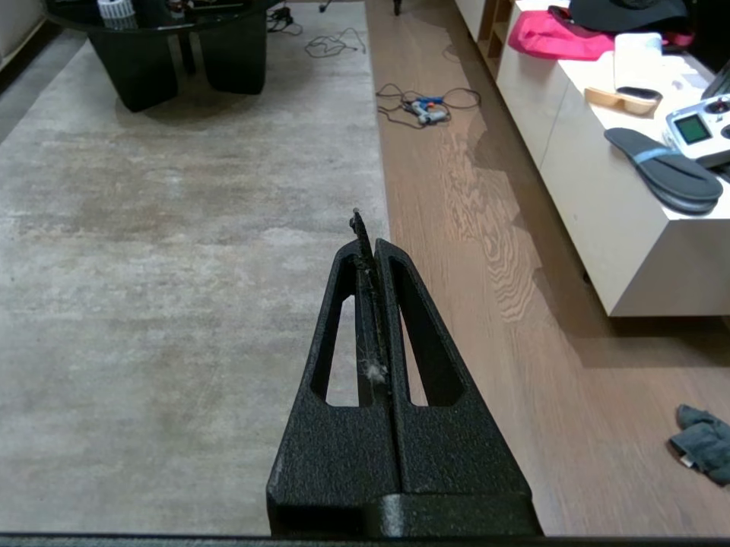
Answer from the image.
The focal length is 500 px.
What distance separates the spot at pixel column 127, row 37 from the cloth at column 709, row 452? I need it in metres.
That's roughly 1.93 m.
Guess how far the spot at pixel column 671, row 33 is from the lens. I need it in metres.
Roughly 1.42 m from the viewpoint.
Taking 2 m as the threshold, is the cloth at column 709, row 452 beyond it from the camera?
No.
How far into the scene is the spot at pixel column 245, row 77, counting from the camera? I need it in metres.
That's 1.99 m.
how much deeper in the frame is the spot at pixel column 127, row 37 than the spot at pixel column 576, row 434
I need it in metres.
Around 0.49 m deeper.
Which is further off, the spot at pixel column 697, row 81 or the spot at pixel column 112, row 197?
The spot at pixel column 112, row 197 is further away.
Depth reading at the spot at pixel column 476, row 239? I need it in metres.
Depth: 1.49 m.
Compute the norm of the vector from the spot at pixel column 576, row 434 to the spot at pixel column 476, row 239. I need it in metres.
Straight line: 0.62 m.
